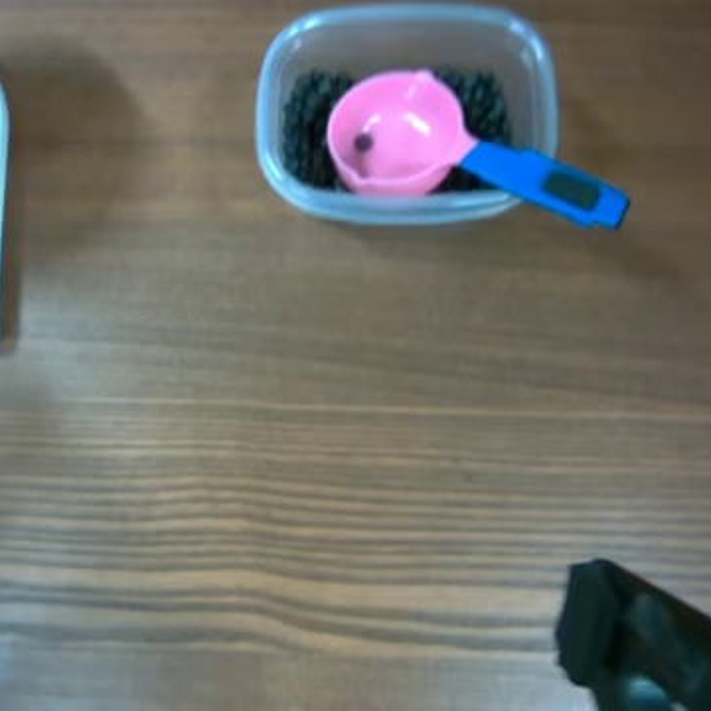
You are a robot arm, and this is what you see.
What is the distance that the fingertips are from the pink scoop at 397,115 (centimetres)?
I'd put it at 34.4 cm.
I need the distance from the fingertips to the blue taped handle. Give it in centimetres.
My estimate: 29.3 cm.
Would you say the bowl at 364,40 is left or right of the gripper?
My answer: right.
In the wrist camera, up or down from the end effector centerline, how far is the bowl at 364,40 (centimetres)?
Just 8.3 cm up.
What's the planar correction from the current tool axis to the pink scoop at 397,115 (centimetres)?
Move 7.0 cm right and 4.3 cm up.
